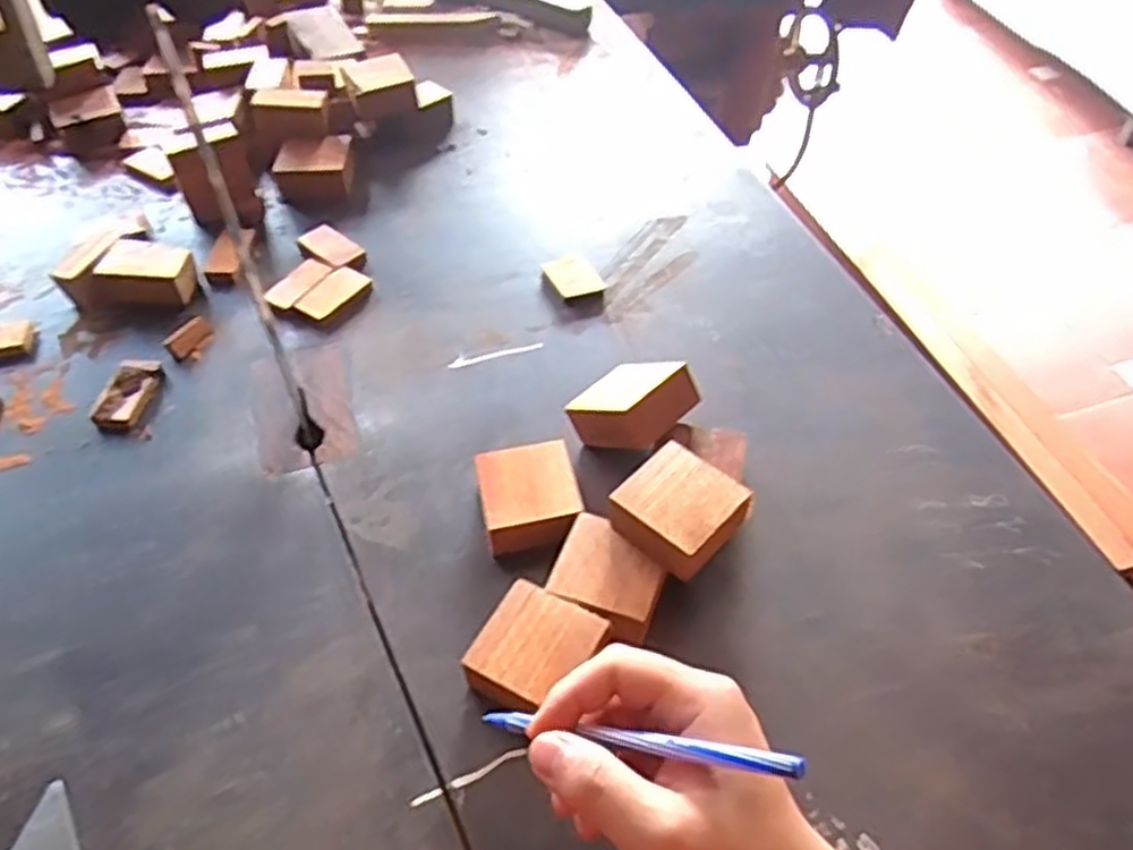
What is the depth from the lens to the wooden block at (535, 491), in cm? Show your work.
Edges: (519, 446), (540, 547)
Physical span across the line of sight ≈ 6.1 cm
Apparent span = √((540 − 519)² + (547 − 446)²) = 103 px
Focal length ≈ 840 px
Distance = focal length × physical span / apparent span = 840 × 6.1 / 103 = 49.7 cm
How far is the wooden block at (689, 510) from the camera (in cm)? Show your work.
Edges: (634, 472), (724, 544)
Physical span across the line of sight ≈ 6.2 cm
Apparent span = √((724 − 634)² + (544 − 472)²) = 115 px
Distance = focal length × physical span / apparent span = 840 × 6.2 / 115 = 45.3 cm
